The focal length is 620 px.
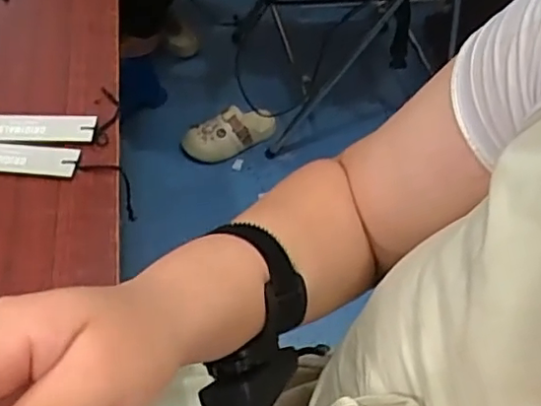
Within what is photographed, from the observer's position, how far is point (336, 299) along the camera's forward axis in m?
0.401

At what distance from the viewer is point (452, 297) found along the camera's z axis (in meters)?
0.269

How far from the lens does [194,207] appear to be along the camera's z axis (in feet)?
4.749

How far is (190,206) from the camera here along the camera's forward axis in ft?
4.752

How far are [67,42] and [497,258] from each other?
0.532 meters

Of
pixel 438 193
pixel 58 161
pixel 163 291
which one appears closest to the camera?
pixel 163 291

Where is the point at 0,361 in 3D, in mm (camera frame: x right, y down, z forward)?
(-92, 54, 208)

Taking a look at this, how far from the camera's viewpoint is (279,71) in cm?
163.9

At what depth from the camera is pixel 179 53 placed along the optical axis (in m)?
1.788

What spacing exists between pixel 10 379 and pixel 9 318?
0.071 ft

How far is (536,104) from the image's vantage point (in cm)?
28.0

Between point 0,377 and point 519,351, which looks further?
point 519,351

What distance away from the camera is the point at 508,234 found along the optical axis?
253 mm

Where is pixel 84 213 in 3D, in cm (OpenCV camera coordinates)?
(-15.7, 0.9, 51.6)

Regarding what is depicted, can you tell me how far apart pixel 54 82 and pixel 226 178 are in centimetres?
91.9

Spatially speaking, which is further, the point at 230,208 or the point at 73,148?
the point at 230,208

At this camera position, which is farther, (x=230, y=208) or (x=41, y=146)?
(x=230, y=208)

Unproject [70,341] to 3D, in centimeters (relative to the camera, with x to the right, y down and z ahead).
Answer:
(-7.2, 5.0, 21.9)

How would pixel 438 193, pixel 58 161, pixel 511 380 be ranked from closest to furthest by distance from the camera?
pixel 511 380 < pixel 438 193 < pixel 58 161

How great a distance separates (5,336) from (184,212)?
1228 mm

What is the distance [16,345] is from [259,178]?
1305 mm

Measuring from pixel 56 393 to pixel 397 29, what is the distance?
1536 mm

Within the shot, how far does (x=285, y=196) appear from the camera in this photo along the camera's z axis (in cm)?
39.9
